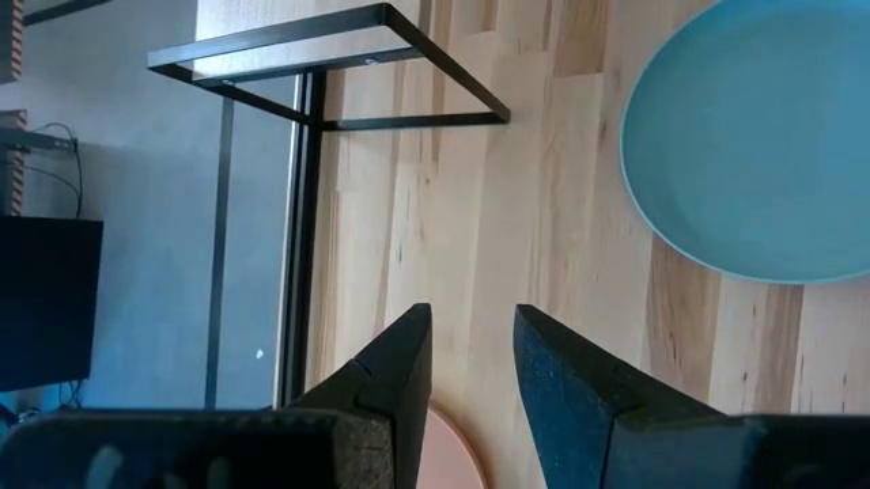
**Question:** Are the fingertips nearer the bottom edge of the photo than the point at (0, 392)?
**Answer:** no

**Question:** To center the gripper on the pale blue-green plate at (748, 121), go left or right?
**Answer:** right

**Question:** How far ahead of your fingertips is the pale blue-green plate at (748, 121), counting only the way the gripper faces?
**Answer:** about 7.9 in

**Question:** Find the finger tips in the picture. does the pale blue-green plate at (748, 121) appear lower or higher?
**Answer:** higher

